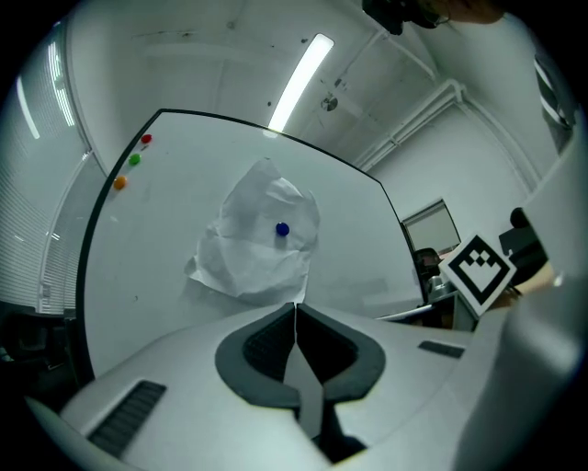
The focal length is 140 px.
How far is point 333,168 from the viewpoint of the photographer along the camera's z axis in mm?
536

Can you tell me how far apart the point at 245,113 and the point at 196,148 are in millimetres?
2317

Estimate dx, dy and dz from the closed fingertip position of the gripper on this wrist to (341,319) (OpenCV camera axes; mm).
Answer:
(22, -1, -33)

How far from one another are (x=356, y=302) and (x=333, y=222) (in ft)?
0.73

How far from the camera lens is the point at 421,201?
5.226ft

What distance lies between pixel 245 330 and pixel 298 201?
0.31 metres

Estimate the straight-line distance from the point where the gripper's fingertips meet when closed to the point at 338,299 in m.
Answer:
0.22

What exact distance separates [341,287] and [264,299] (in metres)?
0.19

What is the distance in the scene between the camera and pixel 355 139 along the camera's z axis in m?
2.12

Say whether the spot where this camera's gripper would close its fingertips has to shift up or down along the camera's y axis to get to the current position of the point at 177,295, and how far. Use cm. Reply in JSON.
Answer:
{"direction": "down", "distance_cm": 3.3}

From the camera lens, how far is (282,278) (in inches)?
9.71

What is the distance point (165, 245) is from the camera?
172 millimetres

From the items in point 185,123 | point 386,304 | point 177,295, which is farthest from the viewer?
point 386,304

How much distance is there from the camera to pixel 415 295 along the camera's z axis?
52.3 centimetres

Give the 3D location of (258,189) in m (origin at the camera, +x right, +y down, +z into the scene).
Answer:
(-0.078, -0.105, 0.300)

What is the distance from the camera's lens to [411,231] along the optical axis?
1.82 m

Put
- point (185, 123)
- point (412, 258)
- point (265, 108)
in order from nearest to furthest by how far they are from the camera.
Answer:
point (185, 123), point (412, 258), point (265, 108)

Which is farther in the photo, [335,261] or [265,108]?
[265,108]

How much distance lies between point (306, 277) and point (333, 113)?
254.3 centimetres

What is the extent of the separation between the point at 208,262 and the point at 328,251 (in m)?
0.26

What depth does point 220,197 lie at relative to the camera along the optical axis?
24.9 cm

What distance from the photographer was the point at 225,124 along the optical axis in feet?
1.11

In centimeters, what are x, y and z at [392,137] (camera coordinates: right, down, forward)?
(144.4, -142.5, 150.9)

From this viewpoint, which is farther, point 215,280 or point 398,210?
point 398,210

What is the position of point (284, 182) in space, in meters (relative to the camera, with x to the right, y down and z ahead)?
(-0.023, -0.138, 0.346)

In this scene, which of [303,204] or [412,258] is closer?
[303,204]

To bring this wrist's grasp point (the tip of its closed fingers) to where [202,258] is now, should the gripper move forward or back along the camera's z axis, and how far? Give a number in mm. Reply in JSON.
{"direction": "forward", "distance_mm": 84}
